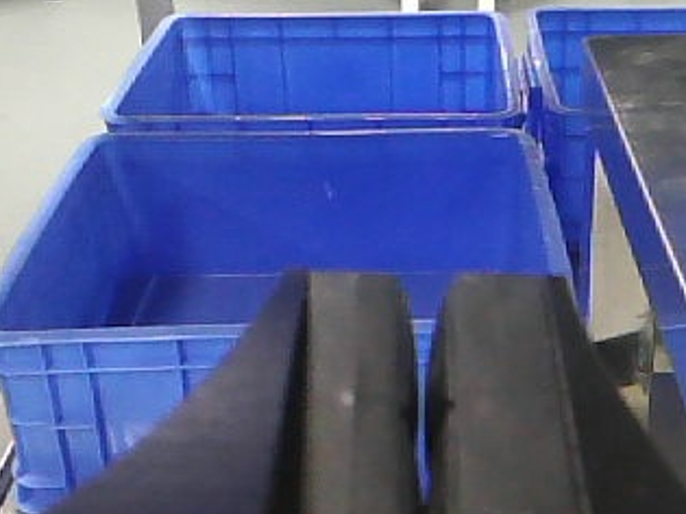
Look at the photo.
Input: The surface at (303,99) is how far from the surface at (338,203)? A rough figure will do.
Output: 13 inches
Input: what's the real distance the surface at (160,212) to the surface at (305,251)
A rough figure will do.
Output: 6 inches
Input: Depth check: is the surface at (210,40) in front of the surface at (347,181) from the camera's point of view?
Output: no
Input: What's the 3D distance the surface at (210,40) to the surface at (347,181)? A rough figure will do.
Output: 14 inches
